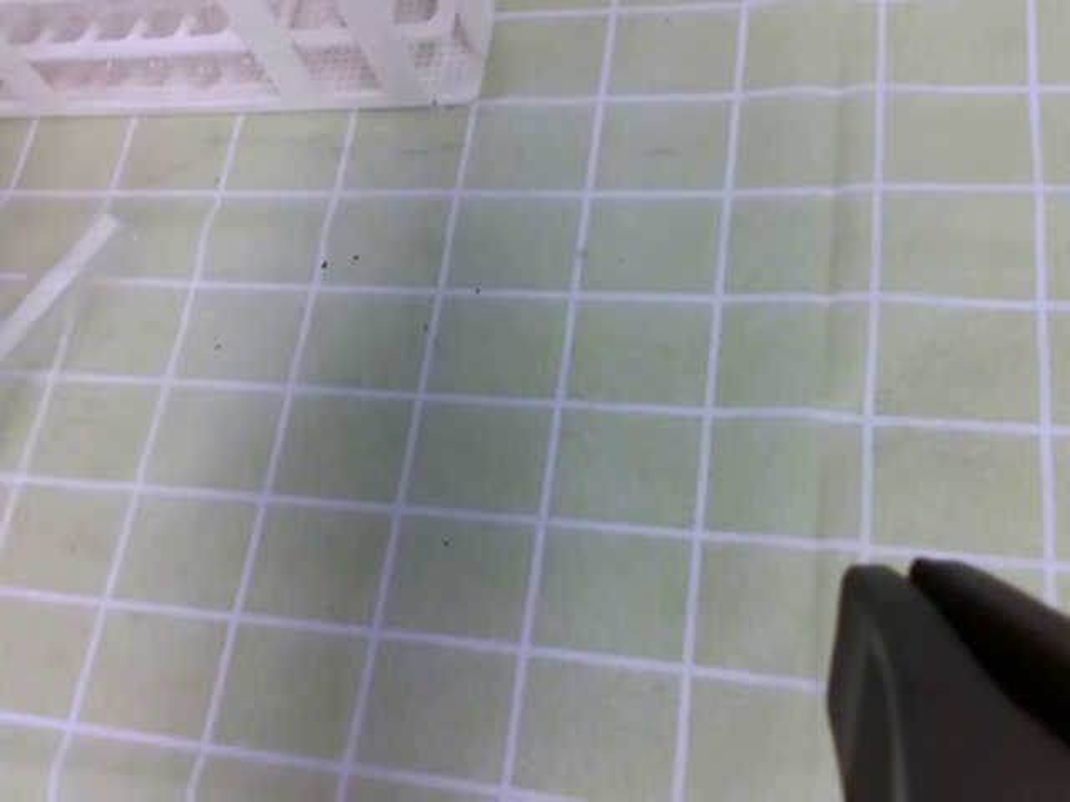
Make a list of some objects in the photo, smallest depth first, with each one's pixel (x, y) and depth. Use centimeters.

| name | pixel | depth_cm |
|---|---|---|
| white plastic basket | [59, 57] | 38.9 |
| translucent white plastic stick | [74, 264] | 39.0 |

